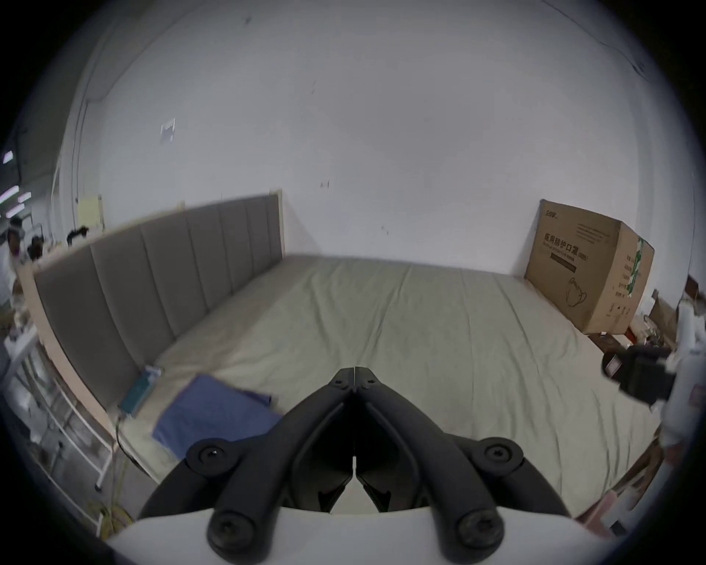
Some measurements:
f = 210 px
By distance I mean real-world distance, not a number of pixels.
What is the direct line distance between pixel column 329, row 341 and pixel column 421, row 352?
24 centimeters
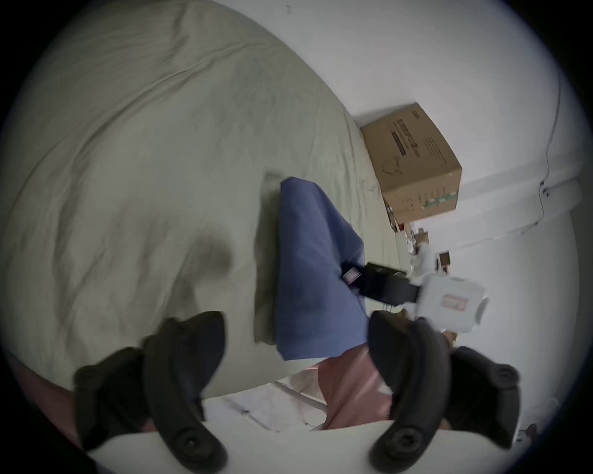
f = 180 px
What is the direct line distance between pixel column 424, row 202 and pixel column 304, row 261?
113 centimeters
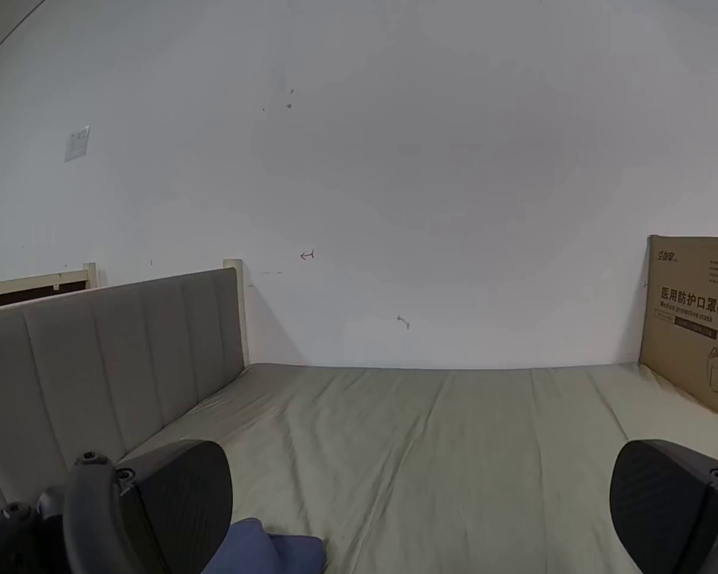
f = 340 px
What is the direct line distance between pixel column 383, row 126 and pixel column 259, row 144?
46 centimeters
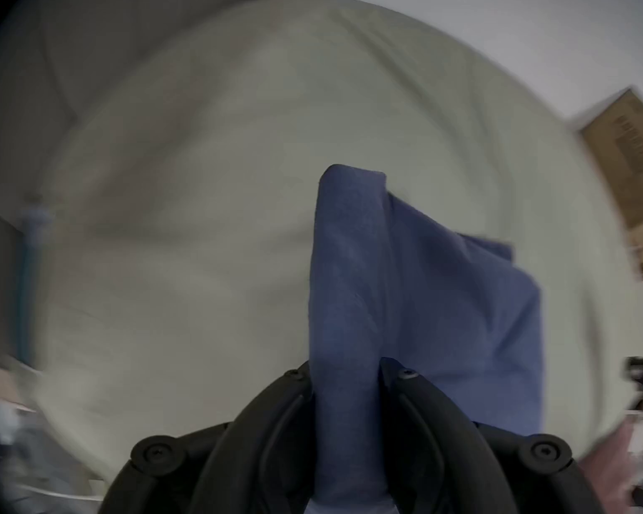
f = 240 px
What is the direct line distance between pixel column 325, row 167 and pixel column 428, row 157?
11 centimeters
